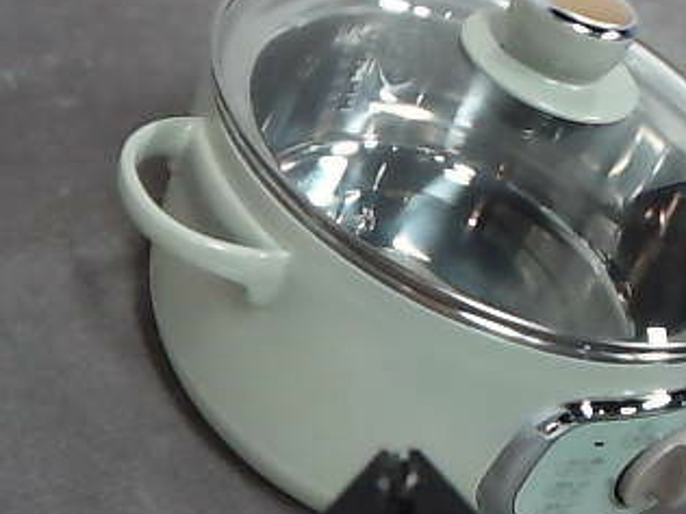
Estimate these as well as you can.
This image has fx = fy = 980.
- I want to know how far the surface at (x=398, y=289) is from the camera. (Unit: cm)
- ~29.7 cm
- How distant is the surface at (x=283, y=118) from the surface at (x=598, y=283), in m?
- ~0.164 m
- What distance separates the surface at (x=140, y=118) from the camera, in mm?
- ~553 mm
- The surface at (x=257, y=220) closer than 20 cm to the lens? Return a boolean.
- False
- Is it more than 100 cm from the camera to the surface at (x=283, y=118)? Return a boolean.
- False
